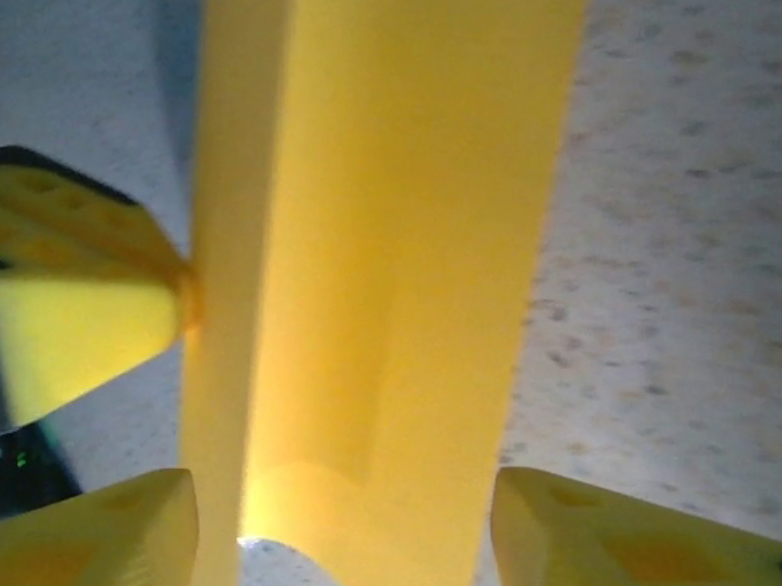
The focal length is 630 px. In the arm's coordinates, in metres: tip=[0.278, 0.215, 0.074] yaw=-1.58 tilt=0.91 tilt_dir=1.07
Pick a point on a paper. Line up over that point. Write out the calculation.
Paper: at (380, 131)
Going straight down, the gripper lands at: (574, 405)
Error right in the picture ≈ -0.058 m
Error up in the picture ≈ 0.065 m
Picture right, in the arm's axes = (cos(yaw), sin(yaw)) = (cos(-1.58), sin(-1.58)) = (-0.009, -1.000)
Picture up, in the arm's axes = (-sin(yaw), cos(yaw)) = (1.000, -0.009)
Move = error right × picture right + error up × picture up = -0.058 × (-0.009, -1.000) + 0.065 × (1.000, -0.009) = (0.066, 0.057) m
Target = tip + move = (0.278, 0.215) + (0.066, 0.057) = (0.344, 0.272) m
Length of the move = √(0.066² + 0.057²) = 0.087 m
Lined up before the move (within 0.02 m)? 0.087 ≥ 0.02, so no
